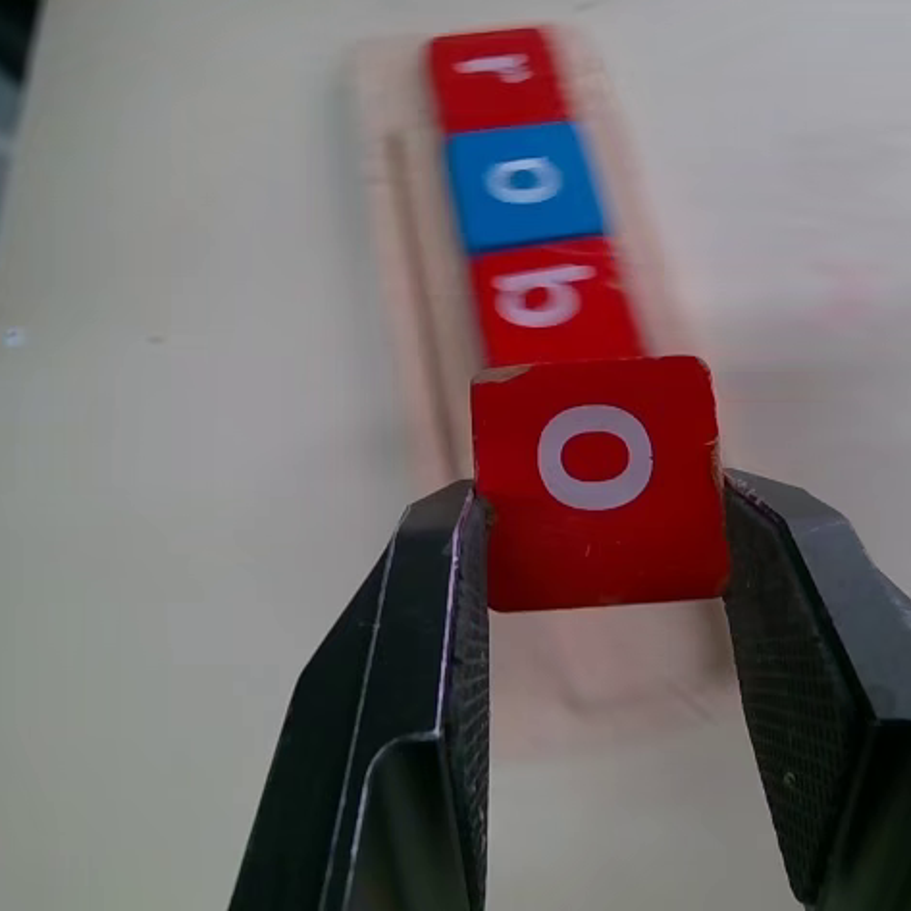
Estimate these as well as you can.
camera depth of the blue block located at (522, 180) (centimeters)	16.7
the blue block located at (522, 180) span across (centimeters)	3.1
